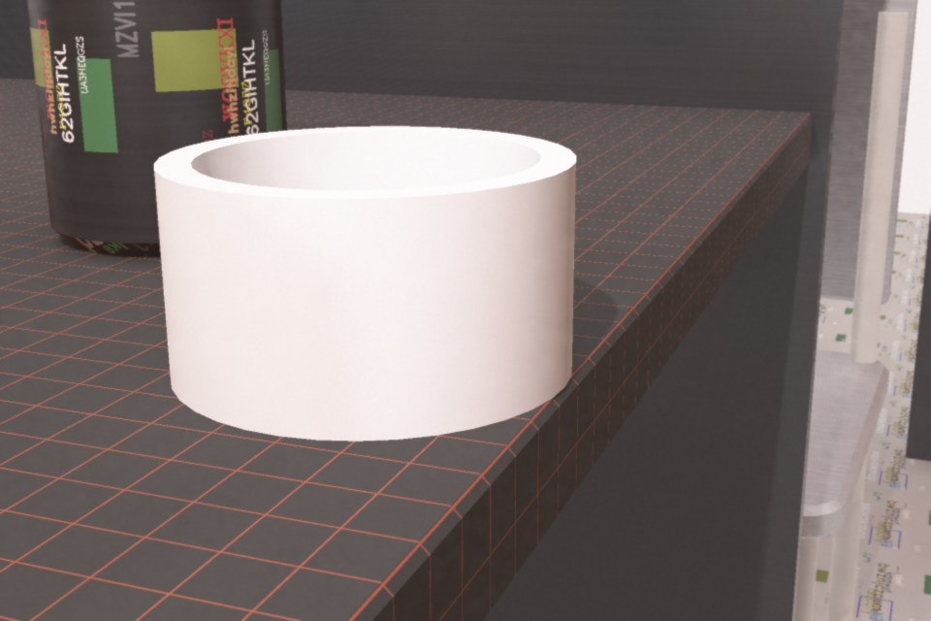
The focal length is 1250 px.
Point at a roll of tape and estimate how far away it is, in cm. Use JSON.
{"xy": [368, 278], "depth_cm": 23.5}
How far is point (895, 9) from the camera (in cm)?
122.9
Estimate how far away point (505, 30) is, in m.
0.743
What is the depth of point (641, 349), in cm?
33.8
